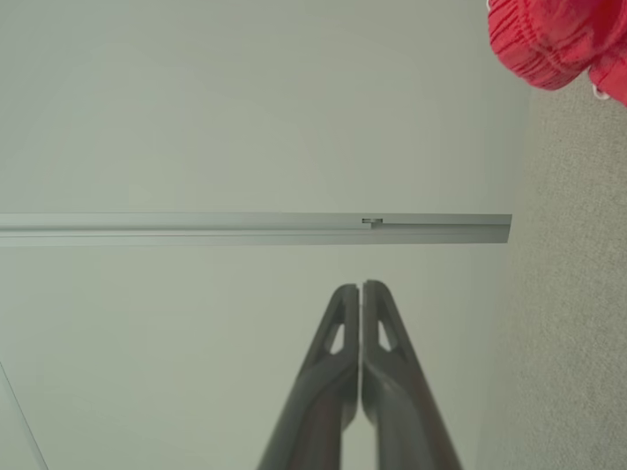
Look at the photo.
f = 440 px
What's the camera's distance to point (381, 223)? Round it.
Roughly 0.75 m
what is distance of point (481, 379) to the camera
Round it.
Roughly 0.84 m
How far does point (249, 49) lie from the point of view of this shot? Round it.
Roughly 0.65 m
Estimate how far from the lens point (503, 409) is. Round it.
Roughly 0.39 m
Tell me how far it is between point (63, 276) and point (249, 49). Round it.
Roughly 0.54 m
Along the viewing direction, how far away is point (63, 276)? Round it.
Roughly 0.85 m
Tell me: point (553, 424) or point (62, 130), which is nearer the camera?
Point (553, 424)
